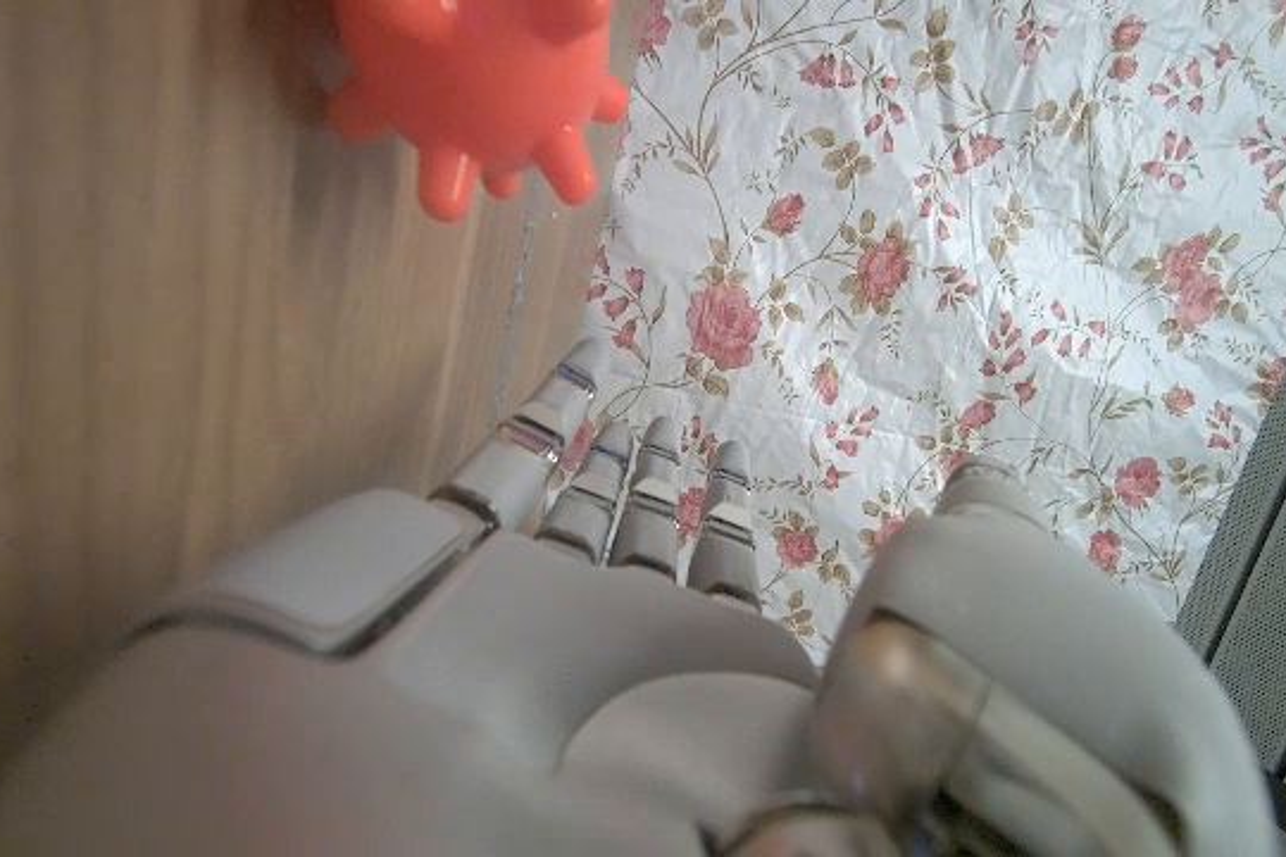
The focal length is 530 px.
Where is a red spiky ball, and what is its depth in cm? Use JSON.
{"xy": [477, 89], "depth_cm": 9.3}
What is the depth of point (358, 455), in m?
0.15
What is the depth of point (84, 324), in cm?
7.2
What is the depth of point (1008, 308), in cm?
58.2
